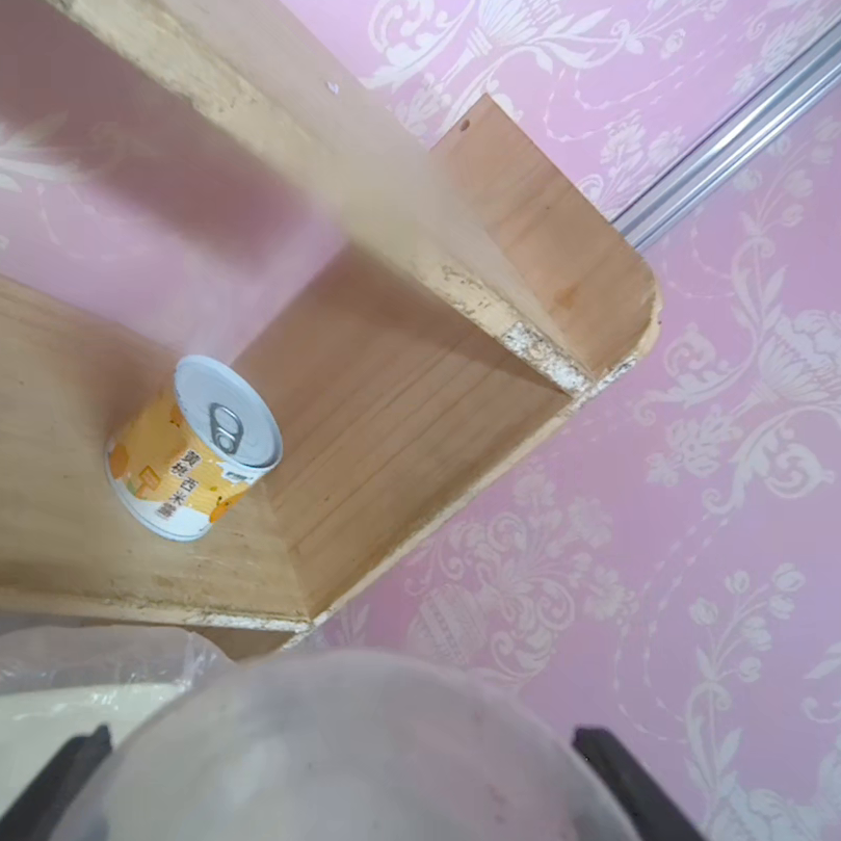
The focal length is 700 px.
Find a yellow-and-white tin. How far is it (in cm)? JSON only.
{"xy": [194, 450], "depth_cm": 35.1}
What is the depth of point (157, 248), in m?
0.495
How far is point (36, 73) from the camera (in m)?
0.375
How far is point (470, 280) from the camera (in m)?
0.263
